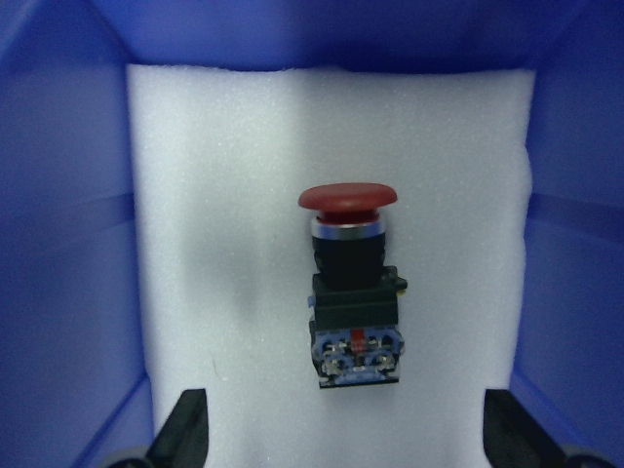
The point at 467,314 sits 8.1 inches from the camera.
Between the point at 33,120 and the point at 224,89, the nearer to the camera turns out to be the point at 33,120.
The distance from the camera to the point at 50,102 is 5.3 inches.
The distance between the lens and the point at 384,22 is 6.6 inches.
